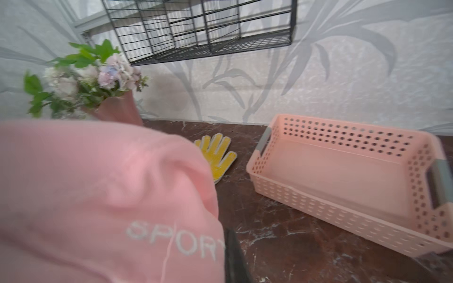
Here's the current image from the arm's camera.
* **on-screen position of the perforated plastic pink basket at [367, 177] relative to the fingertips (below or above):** above
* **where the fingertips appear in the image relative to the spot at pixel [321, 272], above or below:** above
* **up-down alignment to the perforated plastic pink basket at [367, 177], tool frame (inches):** 5.1 down
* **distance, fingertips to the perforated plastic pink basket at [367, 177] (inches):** 15.9
